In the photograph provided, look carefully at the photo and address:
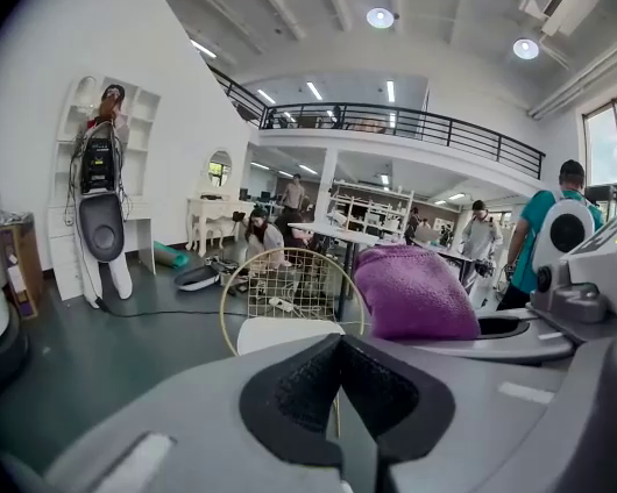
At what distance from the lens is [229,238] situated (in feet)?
10.56

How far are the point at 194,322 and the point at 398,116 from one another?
5.04m

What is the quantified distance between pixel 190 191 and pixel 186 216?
360 mm

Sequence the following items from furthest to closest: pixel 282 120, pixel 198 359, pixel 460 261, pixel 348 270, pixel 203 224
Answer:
pixel 282 120
pixel 203 224
pixel 460 261
pixel 348 270
pixel 198 359

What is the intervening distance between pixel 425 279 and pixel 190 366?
1204mm

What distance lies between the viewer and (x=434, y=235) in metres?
2.29

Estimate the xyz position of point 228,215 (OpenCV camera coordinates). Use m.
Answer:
(-1.174, -0.450, 2.511)

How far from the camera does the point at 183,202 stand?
7.145 feet

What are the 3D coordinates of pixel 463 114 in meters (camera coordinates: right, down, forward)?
(3.584, -3.283, 2.638)

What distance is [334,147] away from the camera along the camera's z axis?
3887mm

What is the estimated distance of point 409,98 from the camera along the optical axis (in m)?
4.21

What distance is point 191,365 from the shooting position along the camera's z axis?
79.9 cm

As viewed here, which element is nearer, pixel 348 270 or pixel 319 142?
pixel 348 270

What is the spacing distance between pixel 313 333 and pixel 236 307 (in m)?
0.99

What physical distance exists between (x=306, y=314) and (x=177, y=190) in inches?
87.06

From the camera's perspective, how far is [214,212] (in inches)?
89.75

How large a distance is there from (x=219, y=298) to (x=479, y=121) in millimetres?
5990

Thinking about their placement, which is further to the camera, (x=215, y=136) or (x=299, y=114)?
(x=299, y=114)

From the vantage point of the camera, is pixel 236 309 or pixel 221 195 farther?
pixel 221 195

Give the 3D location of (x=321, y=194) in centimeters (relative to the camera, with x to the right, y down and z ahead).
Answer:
(30.5, -125.7, 415.3)

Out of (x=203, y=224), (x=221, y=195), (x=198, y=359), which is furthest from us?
(x=221, y=195)

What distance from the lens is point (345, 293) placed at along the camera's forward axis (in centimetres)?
137.1

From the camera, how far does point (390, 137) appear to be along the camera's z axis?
10.673ft
